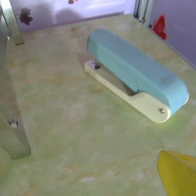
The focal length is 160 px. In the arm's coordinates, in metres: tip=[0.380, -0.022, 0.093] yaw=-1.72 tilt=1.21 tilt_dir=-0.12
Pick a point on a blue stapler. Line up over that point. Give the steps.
Blue stapler: at (135, 81)
Spot straight below the gripper: (85, 195)
Offset right in the picture ≈ 0.068 m
Offset up in the picture ≈ 0.107 m
Picture right, in the arm's axes = (cos(yaw), sin(yaw)) = (cos(-1.72), sin(-1.72)) = (-0.149, -0.989)
Picture up, in the arm's axes = (-sin(yaw), cos(yaw)) = (0.989, -0.149)
Move = offset right * picture right + offset up * picture up = 0.068 * (-0.149, -0.989) + 0.107 * (0.989, -0.149) = (0.096, -0.083) m
Target = tip + move = (0.380, -0.022) + (0.096, -0.083) = (0.476, -0.105) m
Distance to move = sqrt(0.096^2 + (-0.083)^2) = 0.127 m
Lined up to begin with (within 0.02 m)? 0.127 >= 0.02, so no
